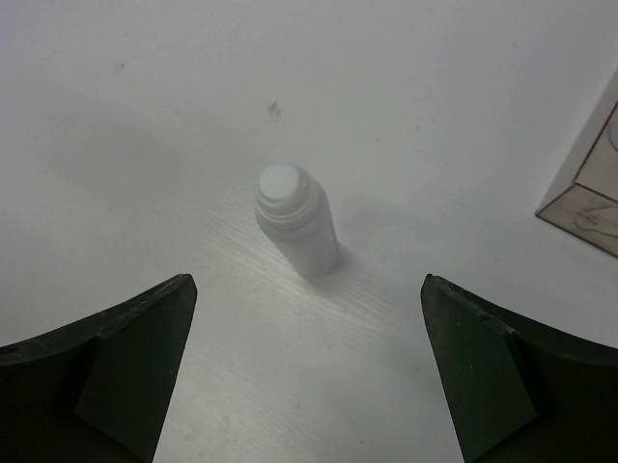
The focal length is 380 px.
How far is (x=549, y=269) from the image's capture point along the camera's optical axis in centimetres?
30.3

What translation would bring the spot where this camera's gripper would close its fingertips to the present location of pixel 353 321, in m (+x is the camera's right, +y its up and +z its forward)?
(0.039, -0.054, 0.161)

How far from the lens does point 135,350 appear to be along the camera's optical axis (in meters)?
0.101

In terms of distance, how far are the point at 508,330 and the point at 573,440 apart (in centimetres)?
2.6

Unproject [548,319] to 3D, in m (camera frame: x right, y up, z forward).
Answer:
(0.189, -0.070, 0.292)

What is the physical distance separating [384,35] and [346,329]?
0.298 meters

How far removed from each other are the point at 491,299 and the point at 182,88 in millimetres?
362

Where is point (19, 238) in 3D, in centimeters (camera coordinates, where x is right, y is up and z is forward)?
(-28.4, -0.9, 37.4)

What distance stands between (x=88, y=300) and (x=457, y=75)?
40.7 cm

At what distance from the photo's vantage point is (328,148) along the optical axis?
360 millimetres

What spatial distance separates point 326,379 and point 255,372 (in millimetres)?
58

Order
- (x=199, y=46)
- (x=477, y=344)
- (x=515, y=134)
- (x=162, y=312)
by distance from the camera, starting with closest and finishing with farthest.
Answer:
(x=477, y=344), (x=162, y=312), (x=515, y=134), (x=199, y=46)

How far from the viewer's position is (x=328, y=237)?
249 millimetres

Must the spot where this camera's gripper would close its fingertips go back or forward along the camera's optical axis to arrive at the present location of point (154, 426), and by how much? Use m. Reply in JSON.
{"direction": "back", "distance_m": 0.036}

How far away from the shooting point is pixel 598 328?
11.25 inches

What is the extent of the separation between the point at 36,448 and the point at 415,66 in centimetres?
40.0

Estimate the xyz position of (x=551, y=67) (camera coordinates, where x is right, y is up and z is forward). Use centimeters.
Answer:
(23.3, 15.5, 35.6)

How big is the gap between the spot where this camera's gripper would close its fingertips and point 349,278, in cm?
17.7

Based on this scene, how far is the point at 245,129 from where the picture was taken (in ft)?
1.240

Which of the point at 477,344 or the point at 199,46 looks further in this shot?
the point at 199,46

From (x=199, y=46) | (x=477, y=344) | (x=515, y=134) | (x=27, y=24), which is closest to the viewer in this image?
(x=477, y=344)

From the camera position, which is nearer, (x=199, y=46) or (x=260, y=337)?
(x=260, y=337)

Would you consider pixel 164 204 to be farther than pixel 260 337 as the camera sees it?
Yes

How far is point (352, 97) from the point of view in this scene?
1.223 feet

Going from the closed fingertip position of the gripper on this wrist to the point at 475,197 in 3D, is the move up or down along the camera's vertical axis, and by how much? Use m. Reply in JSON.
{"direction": "up", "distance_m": 0.049}

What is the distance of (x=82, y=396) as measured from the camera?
0.255 feet

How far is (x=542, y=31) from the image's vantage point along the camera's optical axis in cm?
36.9
